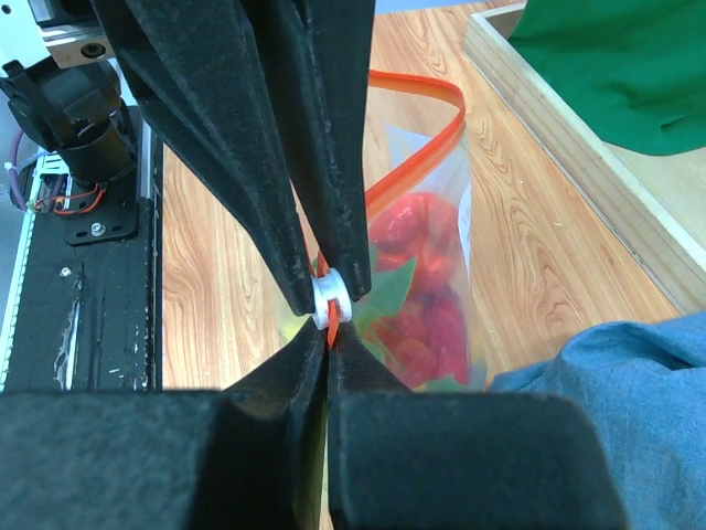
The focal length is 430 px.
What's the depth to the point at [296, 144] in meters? 0.100
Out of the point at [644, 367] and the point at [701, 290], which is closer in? point at [644, 367]
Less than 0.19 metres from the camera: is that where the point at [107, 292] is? no
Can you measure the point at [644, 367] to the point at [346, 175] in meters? 0.246
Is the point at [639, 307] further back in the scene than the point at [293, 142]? yes
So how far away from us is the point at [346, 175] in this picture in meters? 0.097
